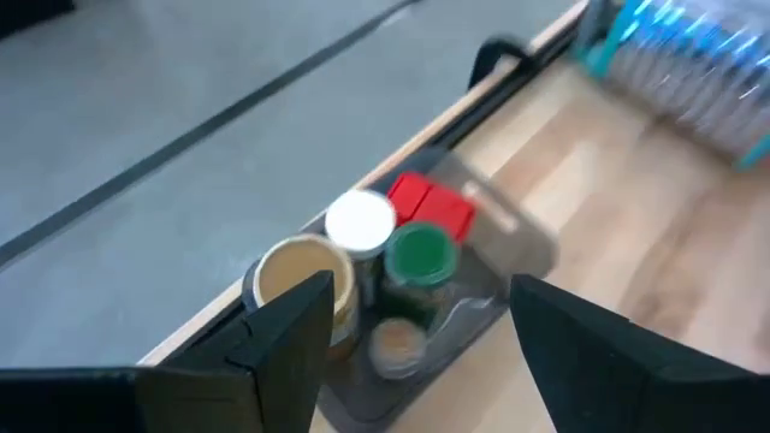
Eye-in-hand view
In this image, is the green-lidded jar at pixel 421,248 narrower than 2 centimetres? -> nope
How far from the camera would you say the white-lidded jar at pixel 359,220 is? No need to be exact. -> 25 centimetres
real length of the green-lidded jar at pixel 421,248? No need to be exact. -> 7 centimetres
